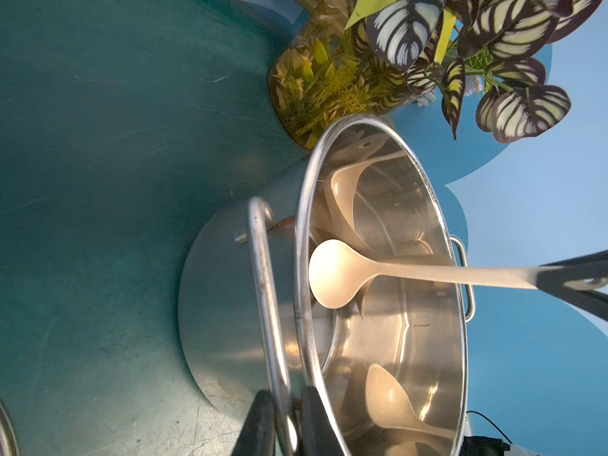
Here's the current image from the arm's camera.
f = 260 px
(1) Robot: what's my move to the potted plant @ (353, 46) in my own frame, on all axes, in inches? Roughly is fine. Spell it out.
Solution: Right: three inches, up: five inches, forward: eleven inches
(2) In which direction and by how much should the end effector translate sideways to align with the pot @ (399, 328), in inches? Roughly is fine. Spell it out.
Solution: Right: five inches
(3) Need depth of the pot @ (399, 328) from the camera. Use inches. Roughly is fine. Spell it out.
Solution: Thirteen inches
